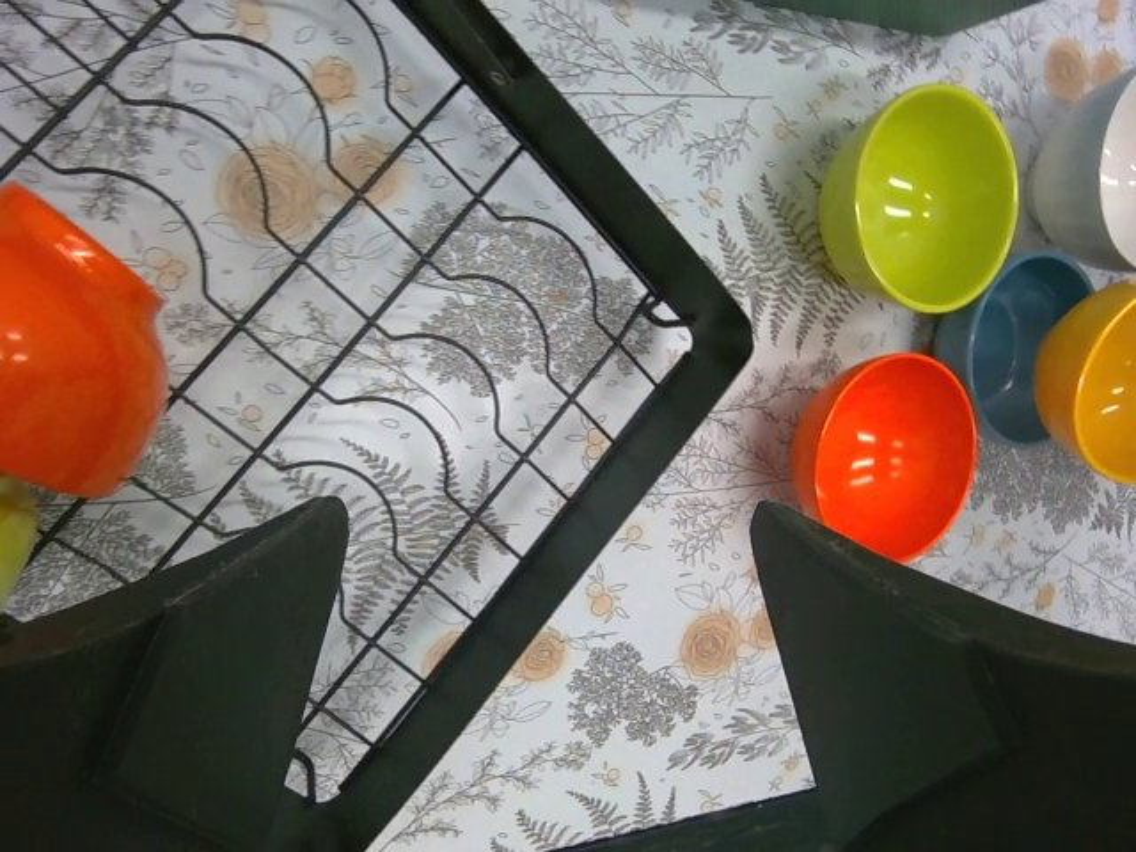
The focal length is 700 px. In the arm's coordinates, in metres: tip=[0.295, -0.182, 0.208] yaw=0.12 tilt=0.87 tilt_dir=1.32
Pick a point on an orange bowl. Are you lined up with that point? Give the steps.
Orange bowl: at (63, 347)
Going straight down, the gripper lands at: (391, 437)
Offset right in the image ≈ -0.106 m
Offset up in the image ≈ 0.036 m
Image right, in the arm's axes = (cos(yaw), sin(yaw)) = (cos(0.12), sin(0.12)) = (0.993, 0.120)
Image up, in the arm's axes = (-sin(yaw), cos(yaw)) = (-0.120, 0.993)
Move = offset right × image right + offset up × image up = -0.106 × (0.993, 0.120) + 0.036 × (-0.120, 0.993) = (-0.110, 0.023) m
New position = tip + move = (0.295, -0.182) + (-0.110, 0.023) = (0.185, -0.159) m
Distance to move = √((-0.110)² + 0.023²) = 0.112 m
Lined up (within 0.02 m)? 0.112 ≥ 0.02, so no
